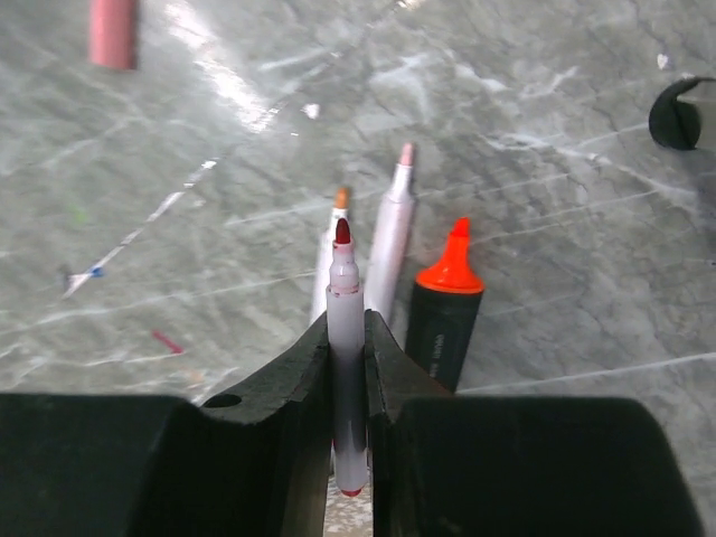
d(the surface at (69,387), the surface at (290,25)) ... 211 millimetres.
the surface at (309,423) distance from viewpoint ... 84 millimetres.
Euclidean the surface at (238,333)–the surface at (126,373) ... 68 millimetres.
nearest pick (the surface at (69,387), the surface at (421,244)) ... The surface at (421,244).
